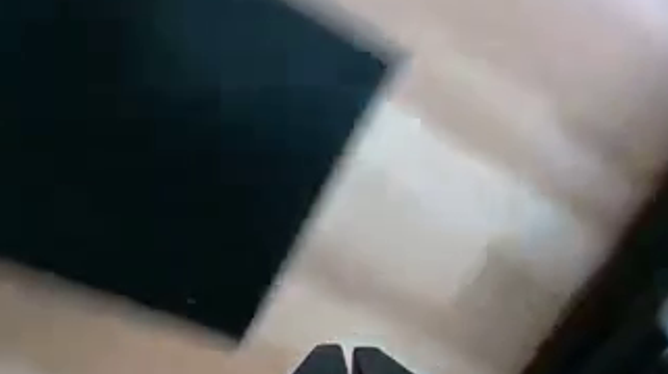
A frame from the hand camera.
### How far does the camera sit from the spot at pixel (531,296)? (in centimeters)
17.0 cm or so.

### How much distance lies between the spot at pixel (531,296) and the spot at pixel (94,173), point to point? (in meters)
~0.109 m

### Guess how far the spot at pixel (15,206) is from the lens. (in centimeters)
I'd estimate 11.9 cm.

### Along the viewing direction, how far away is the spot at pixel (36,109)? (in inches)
The camera is 4.6 in from the spot at pixel (36,109).

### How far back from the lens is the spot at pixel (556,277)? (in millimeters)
Depth: 171 mm.

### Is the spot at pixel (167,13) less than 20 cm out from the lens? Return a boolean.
True

